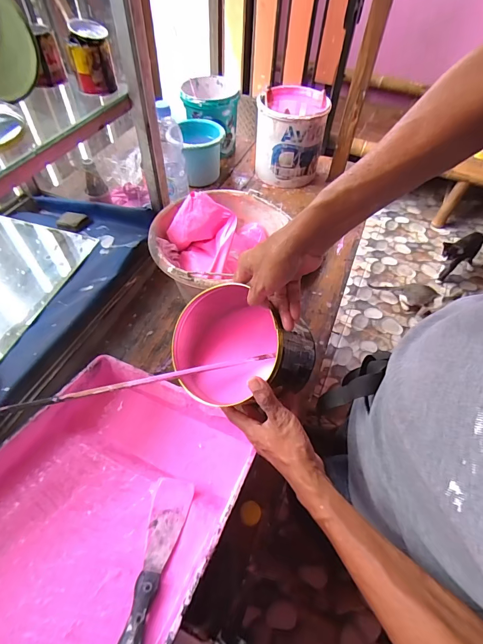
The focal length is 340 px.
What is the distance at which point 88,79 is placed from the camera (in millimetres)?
498

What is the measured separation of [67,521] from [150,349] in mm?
301

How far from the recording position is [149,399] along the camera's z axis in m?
0.543

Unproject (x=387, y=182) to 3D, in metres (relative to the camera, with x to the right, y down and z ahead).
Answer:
(0.129, -0.123, 0.302)

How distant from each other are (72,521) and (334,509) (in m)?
0.299

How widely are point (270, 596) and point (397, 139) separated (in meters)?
1.195

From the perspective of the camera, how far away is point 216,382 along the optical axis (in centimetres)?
45.8

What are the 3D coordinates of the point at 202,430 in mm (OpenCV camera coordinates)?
(-59, 164, 519)

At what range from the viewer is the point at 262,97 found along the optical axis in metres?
0.849

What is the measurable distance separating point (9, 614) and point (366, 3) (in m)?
2.418

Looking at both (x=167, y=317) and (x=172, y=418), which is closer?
(x=172, y=418)

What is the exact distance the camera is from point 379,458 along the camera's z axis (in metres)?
0.357

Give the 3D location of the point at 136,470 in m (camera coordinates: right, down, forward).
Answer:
(-0.141, 0.199, 0.460)

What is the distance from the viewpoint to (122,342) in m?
0.637

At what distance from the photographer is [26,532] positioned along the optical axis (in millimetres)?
380

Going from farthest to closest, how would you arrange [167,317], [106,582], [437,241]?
[437,241] → [167,317] → [106,582]

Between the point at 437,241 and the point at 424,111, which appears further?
the point at 437,241

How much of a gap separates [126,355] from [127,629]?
39.1 cm

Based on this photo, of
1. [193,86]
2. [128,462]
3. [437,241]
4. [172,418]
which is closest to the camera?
[128,462]

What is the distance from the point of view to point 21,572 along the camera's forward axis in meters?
0.353

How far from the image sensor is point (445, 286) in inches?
70.85

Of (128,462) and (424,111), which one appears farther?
(128,462)

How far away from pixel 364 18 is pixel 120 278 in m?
1.882
